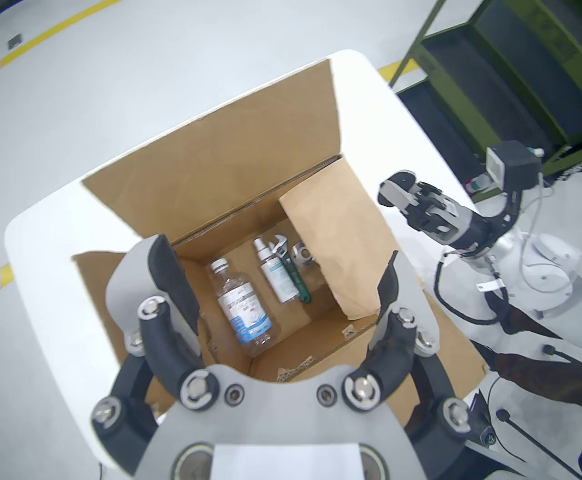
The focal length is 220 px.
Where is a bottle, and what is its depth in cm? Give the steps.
Pixel: (249, 320)
Edges: (225, 313), (257, 297)
Span in pixels = √((257 − 225)² + (313 − 297)²) = 36 px
True span ≈ 6.2 cm
Distance from the camera = focal length × true span / span in pixels = 220 × 6.2 / 36 = 37.9 cm
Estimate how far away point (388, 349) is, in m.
0.07
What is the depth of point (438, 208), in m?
0.27
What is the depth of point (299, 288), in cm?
43.3
